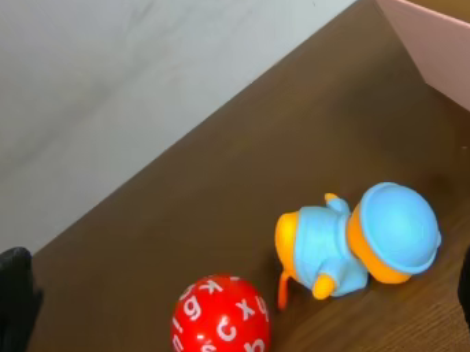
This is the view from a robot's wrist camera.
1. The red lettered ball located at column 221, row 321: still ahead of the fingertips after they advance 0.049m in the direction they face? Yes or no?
Yes
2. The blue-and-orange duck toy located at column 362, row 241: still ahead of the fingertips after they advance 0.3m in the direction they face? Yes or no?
No
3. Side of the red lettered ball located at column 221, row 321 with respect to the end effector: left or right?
The answer is left.
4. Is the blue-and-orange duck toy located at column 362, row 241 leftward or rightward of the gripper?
I'm going with right.
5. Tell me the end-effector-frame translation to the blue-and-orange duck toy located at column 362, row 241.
It's 0.065m right, 0.111m down and 0.130m forward.
